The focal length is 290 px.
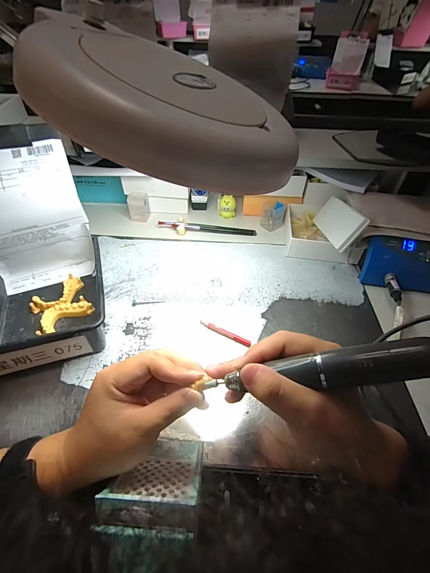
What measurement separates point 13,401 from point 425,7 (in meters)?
2.340

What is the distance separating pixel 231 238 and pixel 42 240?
318 millimetres

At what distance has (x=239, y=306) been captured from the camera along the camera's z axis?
0.434 meters

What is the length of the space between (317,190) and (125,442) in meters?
0.534

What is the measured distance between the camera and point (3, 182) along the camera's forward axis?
0.367m

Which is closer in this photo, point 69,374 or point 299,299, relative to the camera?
point 69,374

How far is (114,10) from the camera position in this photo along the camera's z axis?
0.477 m

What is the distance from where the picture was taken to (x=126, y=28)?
0.491m

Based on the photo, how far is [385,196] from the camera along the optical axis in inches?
19.94

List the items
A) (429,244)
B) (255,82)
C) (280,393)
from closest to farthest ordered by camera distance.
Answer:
(280,393) → (429,244) → (255,82)

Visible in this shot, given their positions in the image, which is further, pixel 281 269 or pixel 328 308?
pixel 281 269

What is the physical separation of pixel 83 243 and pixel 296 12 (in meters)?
0.514

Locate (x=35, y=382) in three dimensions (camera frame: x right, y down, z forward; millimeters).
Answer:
(-218, 116, 346)

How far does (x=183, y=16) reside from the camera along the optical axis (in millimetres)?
1654

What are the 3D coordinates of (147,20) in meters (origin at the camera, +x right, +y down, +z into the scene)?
(-0.117, -0.459, 0.493)

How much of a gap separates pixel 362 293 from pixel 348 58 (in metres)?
1.671

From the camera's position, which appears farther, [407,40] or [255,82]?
[407,40]

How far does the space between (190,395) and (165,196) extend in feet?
1.511

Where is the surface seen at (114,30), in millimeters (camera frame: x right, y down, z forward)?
(-91, -232, 258)

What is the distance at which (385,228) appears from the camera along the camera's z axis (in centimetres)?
44.6

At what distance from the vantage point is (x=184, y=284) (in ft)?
1.522

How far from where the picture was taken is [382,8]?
68.84 inches

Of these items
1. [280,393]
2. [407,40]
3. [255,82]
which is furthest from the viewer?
[407,40]
